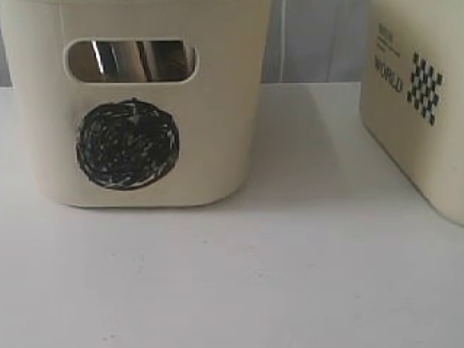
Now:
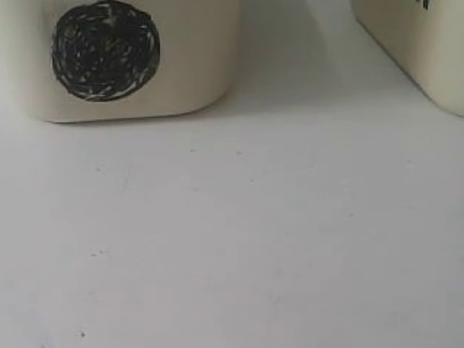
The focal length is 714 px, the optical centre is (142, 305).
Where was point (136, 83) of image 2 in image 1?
[154, 175]
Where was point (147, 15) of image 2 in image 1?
[169, 115]
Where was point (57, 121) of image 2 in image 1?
[77, 206]
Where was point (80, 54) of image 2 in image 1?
[104, 146]
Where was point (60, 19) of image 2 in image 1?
[87, 114]
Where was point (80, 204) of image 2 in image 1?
[94, 287]
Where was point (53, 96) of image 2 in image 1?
[75, 183]
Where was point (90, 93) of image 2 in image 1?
[110, 182]
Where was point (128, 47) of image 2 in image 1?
[149, 143]
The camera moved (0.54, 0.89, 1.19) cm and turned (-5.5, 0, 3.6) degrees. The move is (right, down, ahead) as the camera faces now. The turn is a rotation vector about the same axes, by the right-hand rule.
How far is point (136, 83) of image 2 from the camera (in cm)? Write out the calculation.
Same point in image 1: (154, 175)
Lens distortion: small
Corrected for the turn = (154, 175) rotated by (5.5, 0, -3.6) degrees = (144, 102)
Disparity in y = 102 - 83 = 19 px
Pixels from centre = 102 - 305 = -203 px
Depth = (focal length * move down - pixels from centre * move ahead) / disparity = (714 * 0.89 - (-203) * 1.19) / 19 = (635.46 - (-241.57)) / 19 = 877.03 / 19 = 46.2 cm
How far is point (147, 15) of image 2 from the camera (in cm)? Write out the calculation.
Same point in image 1: (169, 115)
Lens distortion: small
Corrected for the turn = (169, 115) rotated by (5.5, 0, -3.6) degrees = (155, 38)
Disparity in y = 38 - 15 = 23 px
Pixels from centre = 38 - 305 = -267 px
Depth = (focal length * move down - pixels from centre * move ahead) / disparity = (714 * 0.89 - (-267) * 1.19) / 23 = (635.46 - (-317.73)) / 23 = 953.19 / 23 = 41.4 cm
